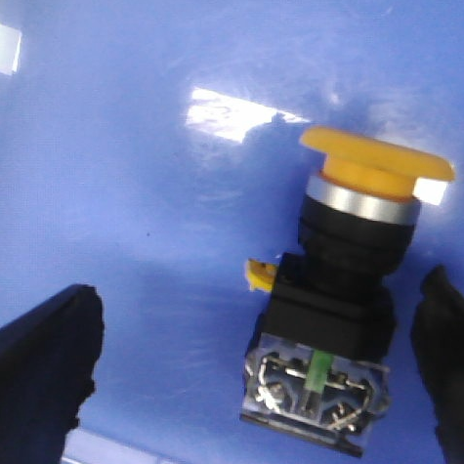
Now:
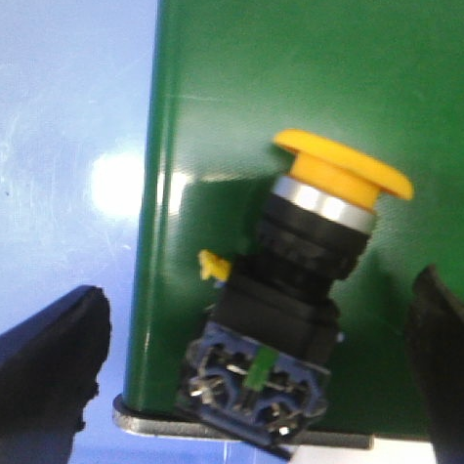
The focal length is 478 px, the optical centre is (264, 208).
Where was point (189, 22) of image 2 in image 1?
out of view
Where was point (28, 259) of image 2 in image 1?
hidden
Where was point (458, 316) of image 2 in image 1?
on the gripper
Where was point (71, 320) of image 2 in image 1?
on the gripper
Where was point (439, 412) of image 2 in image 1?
on the gripper
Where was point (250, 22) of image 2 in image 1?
out of view
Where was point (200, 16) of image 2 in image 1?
out of view
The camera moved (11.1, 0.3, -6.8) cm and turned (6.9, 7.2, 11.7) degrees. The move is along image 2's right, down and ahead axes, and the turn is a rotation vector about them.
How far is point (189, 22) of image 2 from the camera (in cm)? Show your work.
Same point in image 1: out of view, so can't triangulate
Estimated depth ≈ 14.6 cm
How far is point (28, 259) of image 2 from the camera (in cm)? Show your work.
Same point in image 1: hidden, so can't triangulate
Estimated depth ≈ 21.1 cm
